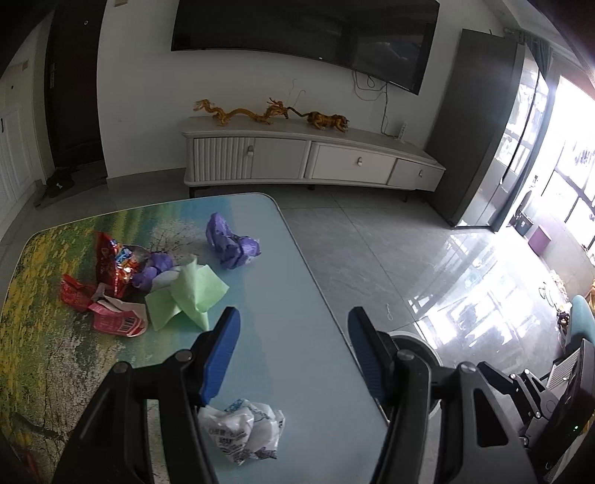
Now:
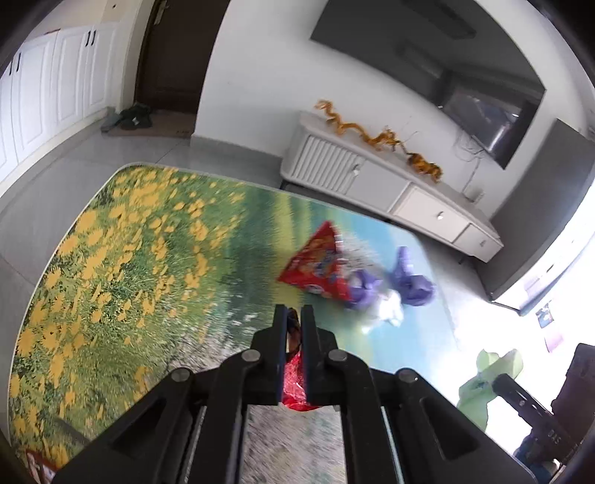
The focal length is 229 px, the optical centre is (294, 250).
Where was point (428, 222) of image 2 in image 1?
[350, 172]
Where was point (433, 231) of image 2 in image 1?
[359, 179]
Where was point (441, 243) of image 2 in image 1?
[375, 188]
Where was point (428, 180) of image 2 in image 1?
[335, 132]
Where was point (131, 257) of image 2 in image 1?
[32, 300]
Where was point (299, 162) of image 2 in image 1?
[195, 166]
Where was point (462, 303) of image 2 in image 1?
[419, 240]
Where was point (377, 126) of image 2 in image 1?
[263, 102]
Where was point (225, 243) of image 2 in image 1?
[76, 269]
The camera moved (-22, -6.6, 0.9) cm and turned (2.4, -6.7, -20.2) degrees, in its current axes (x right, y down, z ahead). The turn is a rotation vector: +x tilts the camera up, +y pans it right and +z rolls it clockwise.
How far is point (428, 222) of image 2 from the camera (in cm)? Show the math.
Same point in image 1: (350, 172)
Lens distortion: too large to triangulate
Depth by eye ~ 123.6 cm
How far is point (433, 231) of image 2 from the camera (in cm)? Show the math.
Same point in image 1: (359, 179)
Lens distortion: too large to triangulate
Depth by eye ~ 128.3 cm
